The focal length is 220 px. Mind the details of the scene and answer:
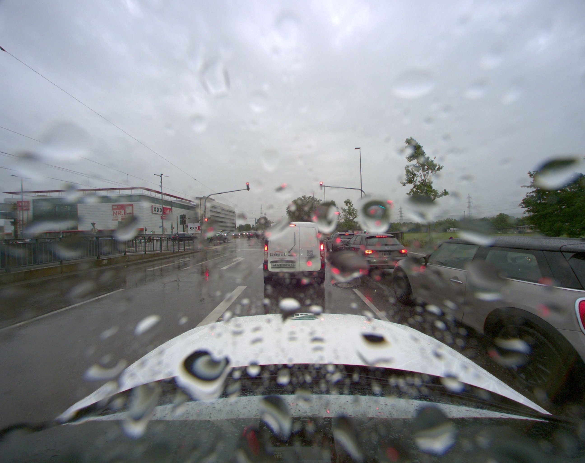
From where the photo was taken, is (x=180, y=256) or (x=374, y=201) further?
(x=374, y=201)

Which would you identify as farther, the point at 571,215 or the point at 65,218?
the point at 571,215

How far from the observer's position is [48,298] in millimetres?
7330

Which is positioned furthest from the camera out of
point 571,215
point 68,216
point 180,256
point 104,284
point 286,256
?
point 571,215

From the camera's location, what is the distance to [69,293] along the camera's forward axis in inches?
315

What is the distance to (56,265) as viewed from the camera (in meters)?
7.55

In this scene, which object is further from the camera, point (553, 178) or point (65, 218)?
point (553, 178)

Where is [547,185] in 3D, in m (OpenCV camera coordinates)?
(33.62, -5.94, 29.37)

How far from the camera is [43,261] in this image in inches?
288

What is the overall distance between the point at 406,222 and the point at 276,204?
773 inches

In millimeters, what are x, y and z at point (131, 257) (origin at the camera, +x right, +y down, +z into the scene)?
(-8226, 1326, 10923)

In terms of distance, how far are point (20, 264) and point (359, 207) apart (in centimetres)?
2247

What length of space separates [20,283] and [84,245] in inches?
105

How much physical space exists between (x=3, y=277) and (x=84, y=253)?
8.37 feet

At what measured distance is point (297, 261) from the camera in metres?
5.85

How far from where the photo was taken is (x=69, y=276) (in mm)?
7518

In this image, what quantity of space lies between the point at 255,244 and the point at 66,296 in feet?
25.6

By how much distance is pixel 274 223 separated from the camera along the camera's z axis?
599 cm

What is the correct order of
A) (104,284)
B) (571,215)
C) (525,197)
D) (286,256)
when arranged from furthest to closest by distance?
(525,197)
(571,215)
(104,284)
(286,256)

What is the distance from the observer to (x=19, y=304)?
254 inches

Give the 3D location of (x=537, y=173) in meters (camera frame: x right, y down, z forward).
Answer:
(33.28, -7.74, 30.25)

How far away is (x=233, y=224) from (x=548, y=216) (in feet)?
136

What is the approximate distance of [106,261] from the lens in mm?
9552
